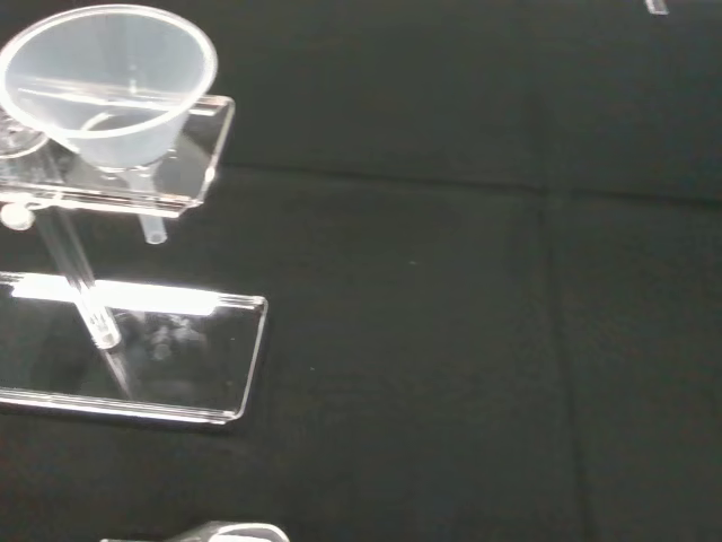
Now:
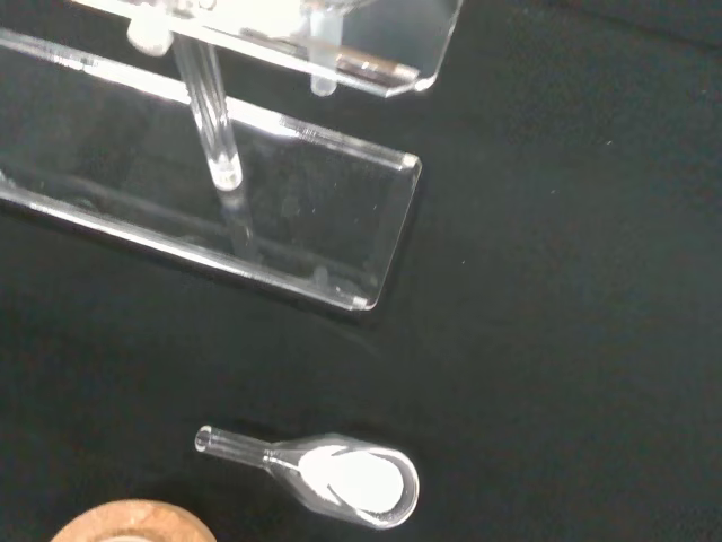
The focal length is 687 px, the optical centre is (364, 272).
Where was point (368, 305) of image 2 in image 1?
[234, 415]
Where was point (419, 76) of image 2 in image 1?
[190, 199]
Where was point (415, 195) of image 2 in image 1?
[266, 326]
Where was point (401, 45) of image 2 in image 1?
[178, 184]
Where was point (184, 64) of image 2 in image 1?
[50, 240]
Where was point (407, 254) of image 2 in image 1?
[264, 371]
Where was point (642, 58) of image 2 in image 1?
[429, 202]
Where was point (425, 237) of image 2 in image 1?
[278, 356]
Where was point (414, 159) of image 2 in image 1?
[261, 299]
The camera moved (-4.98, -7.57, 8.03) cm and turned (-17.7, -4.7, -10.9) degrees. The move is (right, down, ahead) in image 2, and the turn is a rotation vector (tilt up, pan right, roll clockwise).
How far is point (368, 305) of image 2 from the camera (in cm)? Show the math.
Match in image 1: (234, 415)
Lens distortion: small
With the camera's turn undone = (234, 415) rotated by (17.7, 4.7, 10.9) degrees = (289, 180)
Parallax in y = 180 - 305 = -125 px
Pixels from centre = 180 - 272 = -92 px
Depth = (focal length × move down - pixels from centre × move ahead) / parallax = (687 × (-7.57) - (-92) × 8.03) / (-125) = (-5200.59 - (-738.76)) / (-125) = -4461.83 / (-125) = 35.7 cm
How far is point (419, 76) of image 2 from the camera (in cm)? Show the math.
Match in image 1: (190, 199)
Lens distortion: small
With the camera's turn undone = (190, 199) rotated by (17.7, 4.7, 10.9) degrees = (275, -56)
Parallax in x = 275 - 419 = -144 px
Pixels from centre = 275 - 364 = -89 px
Depth = (focal length × move right - pixels from centre × move ahead) / parallax = (687 × (-4.98) - (-89) × 8.03) / (-144) = (-3421.26 - (-714.67)) / (-144) = -2706.59 / (-144) = 18.8 cm
